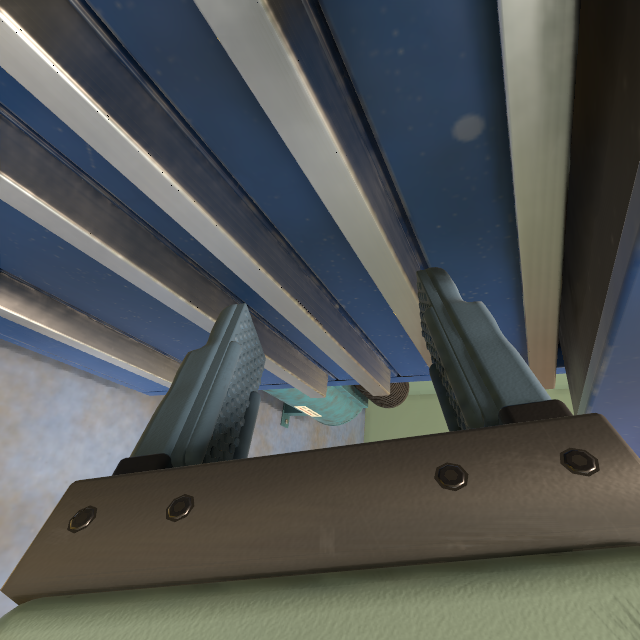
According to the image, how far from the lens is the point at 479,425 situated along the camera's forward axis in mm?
79

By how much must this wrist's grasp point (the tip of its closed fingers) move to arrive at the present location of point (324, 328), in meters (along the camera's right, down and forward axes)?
(-0.002, 0.009, 0.203)

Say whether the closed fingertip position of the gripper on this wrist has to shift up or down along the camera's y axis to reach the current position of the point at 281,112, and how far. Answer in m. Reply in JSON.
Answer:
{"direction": "up", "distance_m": 0.089}

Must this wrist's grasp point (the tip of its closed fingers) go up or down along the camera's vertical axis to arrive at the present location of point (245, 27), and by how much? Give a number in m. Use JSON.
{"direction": "up", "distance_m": 0.105}

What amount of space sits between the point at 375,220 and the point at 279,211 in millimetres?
81

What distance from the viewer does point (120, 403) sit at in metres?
0.87

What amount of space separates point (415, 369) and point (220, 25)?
43.7cm

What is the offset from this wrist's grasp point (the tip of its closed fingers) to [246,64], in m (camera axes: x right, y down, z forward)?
(-0.035, -0.099, -0.002)

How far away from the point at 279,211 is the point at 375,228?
7.9cm

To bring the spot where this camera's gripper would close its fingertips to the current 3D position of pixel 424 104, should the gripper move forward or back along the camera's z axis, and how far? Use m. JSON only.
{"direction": "forward", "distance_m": 0.039}

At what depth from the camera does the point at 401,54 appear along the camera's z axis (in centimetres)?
17.4

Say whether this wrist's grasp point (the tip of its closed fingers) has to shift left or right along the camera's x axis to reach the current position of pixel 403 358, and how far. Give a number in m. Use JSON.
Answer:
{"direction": "right", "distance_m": 0.097}

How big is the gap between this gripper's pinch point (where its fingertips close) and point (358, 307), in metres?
0.23

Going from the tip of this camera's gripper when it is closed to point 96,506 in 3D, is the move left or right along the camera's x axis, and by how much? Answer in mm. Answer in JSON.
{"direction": "left", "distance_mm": 45}

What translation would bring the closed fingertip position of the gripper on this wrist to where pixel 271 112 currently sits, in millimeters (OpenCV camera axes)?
(-27, -89, 15)

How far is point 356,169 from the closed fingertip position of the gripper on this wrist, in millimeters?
88

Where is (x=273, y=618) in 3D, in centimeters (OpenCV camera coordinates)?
(-0.5, 3.5, 4.6)

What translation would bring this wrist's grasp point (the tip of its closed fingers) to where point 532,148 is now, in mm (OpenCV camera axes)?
(87, -74, 17)

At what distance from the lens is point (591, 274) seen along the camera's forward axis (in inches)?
9.25

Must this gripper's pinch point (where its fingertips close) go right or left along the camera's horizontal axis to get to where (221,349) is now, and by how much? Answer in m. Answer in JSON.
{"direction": "left", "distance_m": 0.038}
